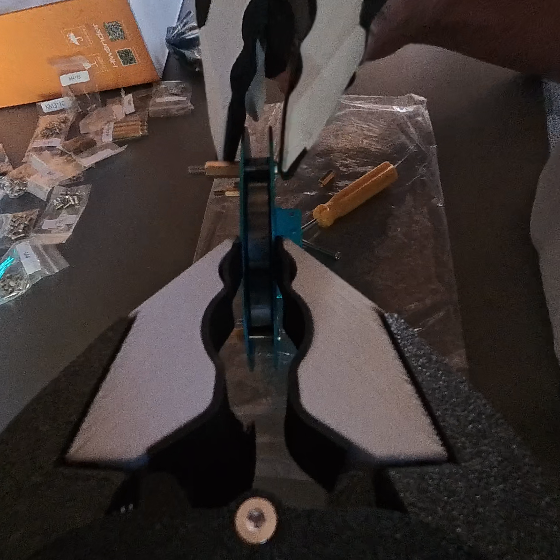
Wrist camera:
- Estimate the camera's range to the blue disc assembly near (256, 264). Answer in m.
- About 0.145 m from the camera.
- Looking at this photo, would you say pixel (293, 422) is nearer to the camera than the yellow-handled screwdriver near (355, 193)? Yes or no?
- Yes.
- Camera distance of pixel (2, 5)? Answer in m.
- Pixel (2, 5) sits about 0.395 m away.
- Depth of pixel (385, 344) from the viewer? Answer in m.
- 0.088 m from the camera.
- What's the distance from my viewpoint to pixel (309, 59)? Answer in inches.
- It's 5.9 in away.
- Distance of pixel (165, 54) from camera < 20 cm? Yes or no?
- No.
